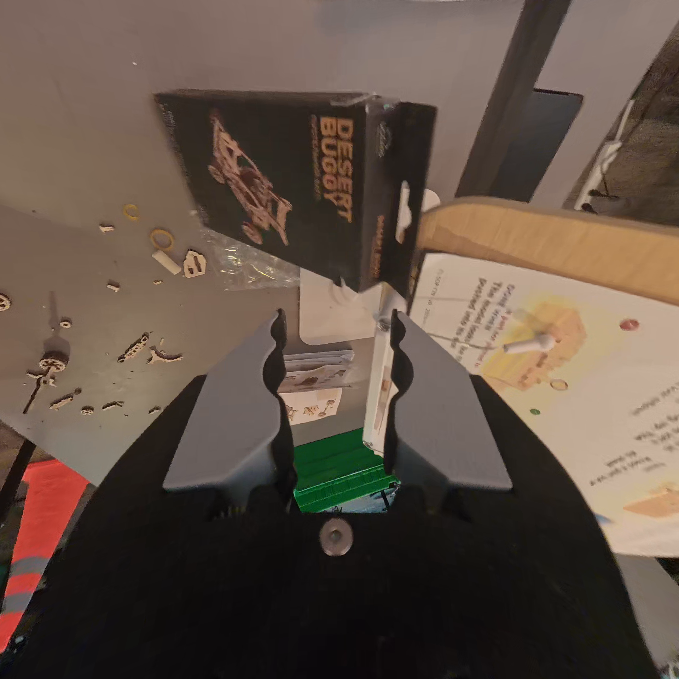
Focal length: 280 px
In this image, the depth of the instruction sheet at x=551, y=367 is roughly 0.17m.
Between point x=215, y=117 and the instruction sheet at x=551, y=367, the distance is 0.25m.
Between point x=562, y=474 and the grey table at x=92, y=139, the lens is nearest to point x=562, y=474.
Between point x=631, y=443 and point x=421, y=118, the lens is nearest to point x=421, y=118.
